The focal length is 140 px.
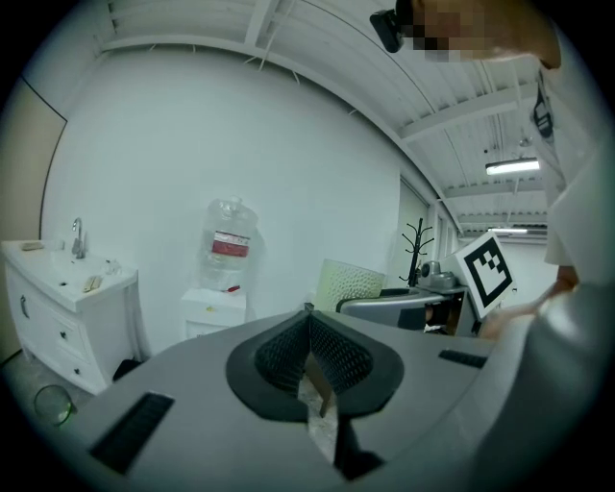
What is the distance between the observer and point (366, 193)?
136.9 centimetres

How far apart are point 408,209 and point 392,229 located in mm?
956

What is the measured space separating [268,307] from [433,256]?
337.9cm

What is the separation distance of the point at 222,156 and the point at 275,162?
36.1 cm

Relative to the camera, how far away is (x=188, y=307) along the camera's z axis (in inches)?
19.32

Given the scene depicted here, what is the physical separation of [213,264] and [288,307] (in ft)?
2.106

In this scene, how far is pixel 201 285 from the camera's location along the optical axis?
600mm

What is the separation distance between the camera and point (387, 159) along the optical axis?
61.90 inches

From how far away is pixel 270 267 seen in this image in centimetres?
95.1

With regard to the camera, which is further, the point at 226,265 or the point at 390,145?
the point at 390,145

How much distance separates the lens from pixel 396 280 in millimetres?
1851

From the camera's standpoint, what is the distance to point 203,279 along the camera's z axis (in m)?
0.583

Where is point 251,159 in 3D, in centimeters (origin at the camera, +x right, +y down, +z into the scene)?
(-38.5, -57.1, 86.2)

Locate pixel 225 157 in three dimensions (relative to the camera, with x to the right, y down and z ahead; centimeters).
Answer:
(-53.8, -56.8, 78.3)

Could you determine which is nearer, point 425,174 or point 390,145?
point 390,145

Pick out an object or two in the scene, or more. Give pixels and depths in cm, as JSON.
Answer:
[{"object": "dispenser", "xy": [223, 283], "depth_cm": 61.8}]

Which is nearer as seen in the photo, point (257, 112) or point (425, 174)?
point (257, 112)

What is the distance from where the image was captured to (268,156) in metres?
0.912
